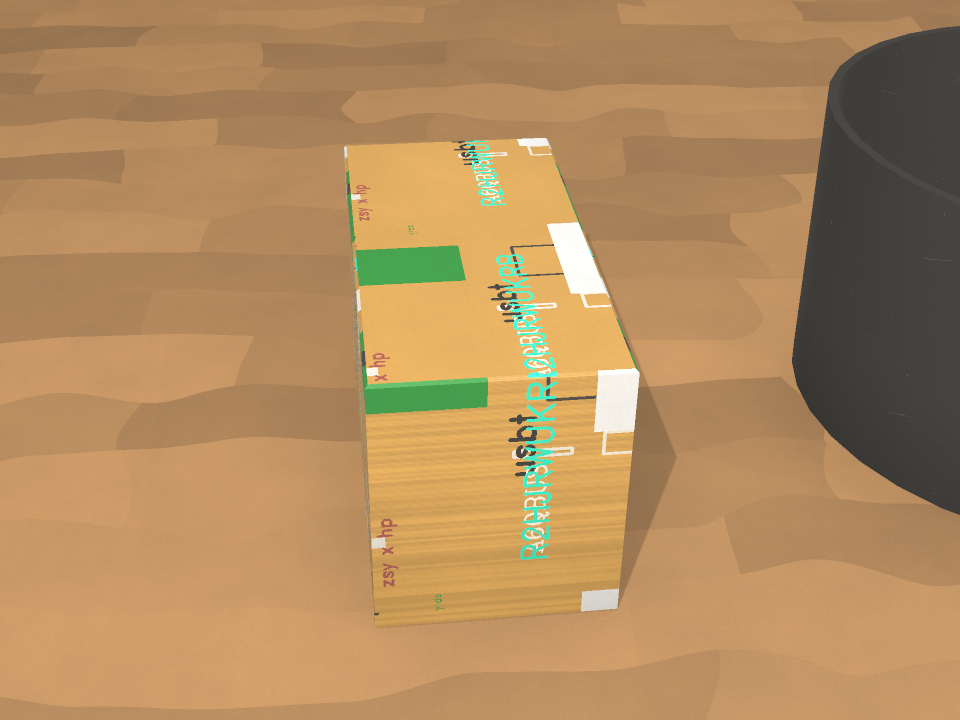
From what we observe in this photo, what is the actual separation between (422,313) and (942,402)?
153mm

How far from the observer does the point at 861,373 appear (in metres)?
0.395

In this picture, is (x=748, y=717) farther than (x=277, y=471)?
No

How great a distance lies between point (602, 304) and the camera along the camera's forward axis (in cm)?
33.3

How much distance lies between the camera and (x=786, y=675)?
333 mm

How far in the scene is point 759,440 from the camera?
1.361ft

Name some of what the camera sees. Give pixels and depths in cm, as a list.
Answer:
- box [485,385]: 30.6 cm

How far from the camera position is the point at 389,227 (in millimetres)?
366

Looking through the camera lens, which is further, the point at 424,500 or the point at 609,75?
the point at 609,75

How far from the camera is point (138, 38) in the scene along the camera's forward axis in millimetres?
706

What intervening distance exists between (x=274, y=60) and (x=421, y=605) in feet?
1.357

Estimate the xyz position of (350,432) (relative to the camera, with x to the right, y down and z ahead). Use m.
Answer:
(-0.041, 0.023, 0.416)

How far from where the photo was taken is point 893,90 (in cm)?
45.4

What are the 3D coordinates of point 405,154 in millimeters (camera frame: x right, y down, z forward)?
(-23, -63, 406)

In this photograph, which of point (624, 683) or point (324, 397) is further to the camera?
point (324, 397)

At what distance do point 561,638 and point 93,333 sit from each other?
213 mm

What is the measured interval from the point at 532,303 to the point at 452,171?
7.9 cm

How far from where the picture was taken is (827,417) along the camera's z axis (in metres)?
0.417
